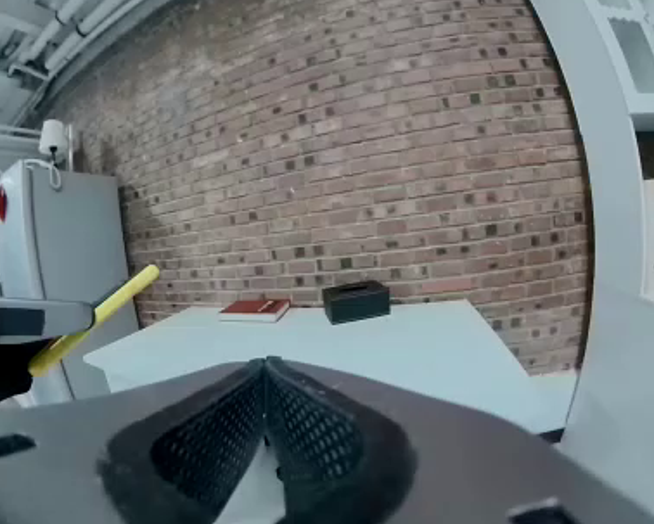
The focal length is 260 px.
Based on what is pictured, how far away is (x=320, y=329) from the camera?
826 millimetres

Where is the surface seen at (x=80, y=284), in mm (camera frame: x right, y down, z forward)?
(-1087, 142, 861)

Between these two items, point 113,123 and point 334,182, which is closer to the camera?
point 334,182

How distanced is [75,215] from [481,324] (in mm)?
1590

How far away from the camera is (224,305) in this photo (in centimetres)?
112.0

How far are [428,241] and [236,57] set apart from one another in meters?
1.10

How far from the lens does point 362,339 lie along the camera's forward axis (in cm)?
72.2

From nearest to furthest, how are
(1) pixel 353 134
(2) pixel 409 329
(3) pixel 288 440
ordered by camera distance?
1. (3) pixel 288 440
2. (2) pixel 409 329
3. (1) pixel 353 134

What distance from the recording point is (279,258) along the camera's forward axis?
1.03 m

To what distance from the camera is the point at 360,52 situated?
815 mm

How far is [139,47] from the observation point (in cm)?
95.4

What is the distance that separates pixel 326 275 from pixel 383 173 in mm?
428

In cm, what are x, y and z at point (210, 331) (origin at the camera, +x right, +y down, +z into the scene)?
(-40.1, 25.4, 85.6)

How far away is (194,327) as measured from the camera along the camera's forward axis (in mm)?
892

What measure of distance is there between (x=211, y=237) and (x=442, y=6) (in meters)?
1.36

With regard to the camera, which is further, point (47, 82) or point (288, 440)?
point (47, 82)

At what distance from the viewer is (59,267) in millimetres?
761

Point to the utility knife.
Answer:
(94, 313)
